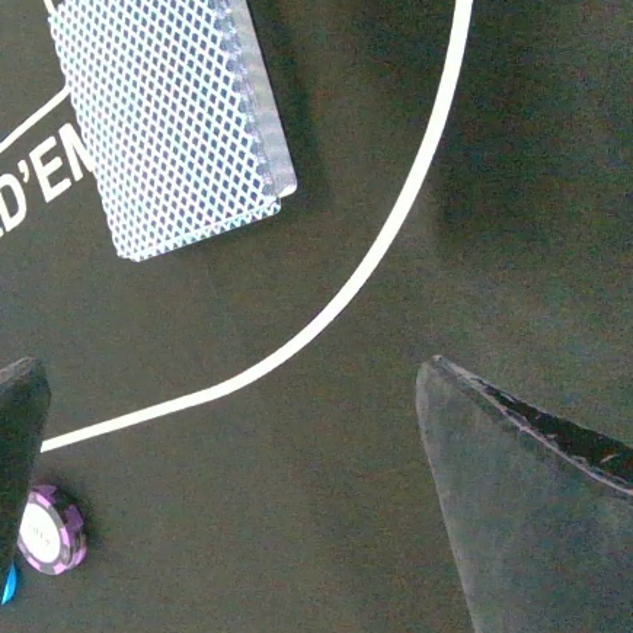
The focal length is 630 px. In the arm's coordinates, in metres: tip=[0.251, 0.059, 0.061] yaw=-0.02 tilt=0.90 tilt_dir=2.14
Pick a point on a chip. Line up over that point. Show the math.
Chip: at (53, 526)
Spot straight below the gripper: (333, 327)
Offset right in the picture: about -0.126 m
Offset up in the picture: about -0.103 m
Picture right, in the arm's axes = (cos(yaw), sin(yaw)) = (cos(-0.02), sin(-0.02)) = (1.000, -0.020)
Picture up, in the arm's axes = (-sin(yaw), cos(yaw)) = (0.020, 1.000)
Move = offset right * picture right + offset up * picture up = -0.126 * (1.000, -0.020) + (-0.103) * (0.020, 1.000) = (-0.128, -0.100) m
New position = tip + move = (0.251, 0.059) + (-0.128, -0.100) = (0.123, -0.041) m
Distance to move = sqrt((-0.128)^2 + (-0.100)^2) = 0.162 m
Lined up to begin with (within 0.02 m)? 0.162 >= 0.02, so no
